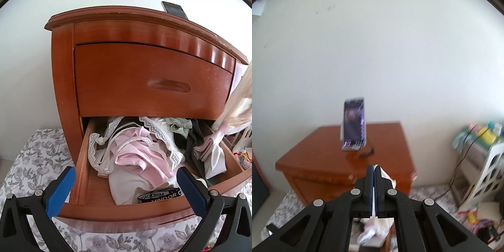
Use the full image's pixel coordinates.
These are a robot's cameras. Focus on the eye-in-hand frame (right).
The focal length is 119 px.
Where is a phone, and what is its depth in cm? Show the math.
Position in the image: (354, 123)
Opposite edges: (351, 98), (354, 150)
Size in the image = sqrt((354 - 351)^2 + (150 - 98)^2) = 52 px
True size: about 18.3 cm
Depth = focal length * true size / size in the image = 119 * 18.3 / 52 = 41.9 cm
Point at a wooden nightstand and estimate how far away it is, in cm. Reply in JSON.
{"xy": [323, 155], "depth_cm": 38.1}
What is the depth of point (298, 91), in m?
0.618
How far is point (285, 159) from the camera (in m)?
0.348
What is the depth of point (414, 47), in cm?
46.5
